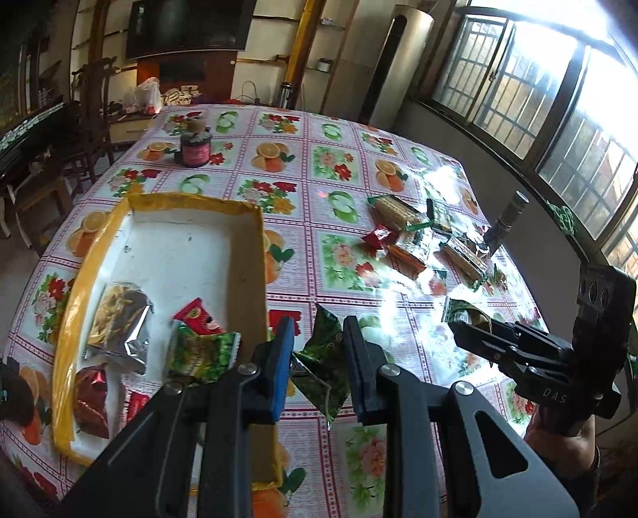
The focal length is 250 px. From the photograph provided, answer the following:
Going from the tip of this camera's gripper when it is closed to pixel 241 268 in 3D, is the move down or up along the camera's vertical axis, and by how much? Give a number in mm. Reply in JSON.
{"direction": "up", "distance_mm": 30}

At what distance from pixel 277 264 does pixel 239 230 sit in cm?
6.7

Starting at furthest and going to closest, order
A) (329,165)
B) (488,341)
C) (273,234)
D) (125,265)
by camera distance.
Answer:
1. (329,165)
2. (273,234)
3. (125,265)
4. (488,341)

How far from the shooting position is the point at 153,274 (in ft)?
0.744

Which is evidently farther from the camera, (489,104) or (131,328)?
(489,104)

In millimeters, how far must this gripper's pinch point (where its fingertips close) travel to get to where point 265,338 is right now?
76

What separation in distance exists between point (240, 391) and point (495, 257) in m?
0.563

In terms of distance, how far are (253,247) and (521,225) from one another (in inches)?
51.85

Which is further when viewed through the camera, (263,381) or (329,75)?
(329,75)

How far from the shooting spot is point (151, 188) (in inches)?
12.32

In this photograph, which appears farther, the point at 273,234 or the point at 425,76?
the point at 425,76

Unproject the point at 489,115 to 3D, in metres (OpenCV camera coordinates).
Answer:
(1.251, -1.077, 1.206)

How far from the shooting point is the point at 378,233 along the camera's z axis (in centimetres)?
33.9

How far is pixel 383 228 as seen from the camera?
356mm

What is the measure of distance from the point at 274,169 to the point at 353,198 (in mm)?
153

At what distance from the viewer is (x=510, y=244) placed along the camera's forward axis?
1.006 meters

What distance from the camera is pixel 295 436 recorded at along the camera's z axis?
0.548 ft

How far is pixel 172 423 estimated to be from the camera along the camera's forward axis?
50 millimetres

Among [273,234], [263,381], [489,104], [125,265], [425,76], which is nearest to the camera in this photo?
[263,381]

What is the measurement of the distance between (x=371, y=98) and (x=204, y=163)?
74.77 inches

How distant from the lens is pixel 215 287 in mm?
241

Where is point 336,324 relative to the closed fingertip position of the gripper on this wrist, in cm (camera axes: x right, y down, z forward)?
(1.1, -0.2, -0.1)

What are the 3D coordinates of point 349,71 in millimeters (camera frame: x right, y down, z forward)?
(291, -1694, 1672)

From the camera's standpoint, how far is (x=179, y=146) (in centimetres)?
41.0

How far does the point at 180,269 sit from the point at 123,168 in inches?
11.17

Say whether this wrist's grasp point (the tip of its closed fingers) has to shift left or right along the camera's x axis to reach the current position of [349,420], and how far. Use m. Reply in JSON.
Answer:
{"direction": "right", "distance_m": 0.029}

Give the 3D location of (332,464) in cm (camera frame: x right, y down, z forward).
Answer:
(1.4, 16.8, 15.5)
